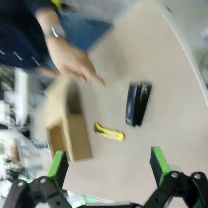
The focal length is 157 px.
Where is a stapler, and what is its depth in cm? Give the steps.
Position in the image: (138, 104)
Endpoints: (126, 102), (146, 105)
Apparent span = sqrt((146 - 126)^2 + (105 - 102)^2) = 20 px
Physical span ≈ 5.2 cm
Distance = focal length * physical span / apparent span = 157 * 5.2 / 20 = 40.8 cm
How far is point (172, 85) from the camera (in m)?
0.336
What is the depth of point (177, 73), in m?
0.323
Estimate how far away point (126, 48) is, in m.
0.447
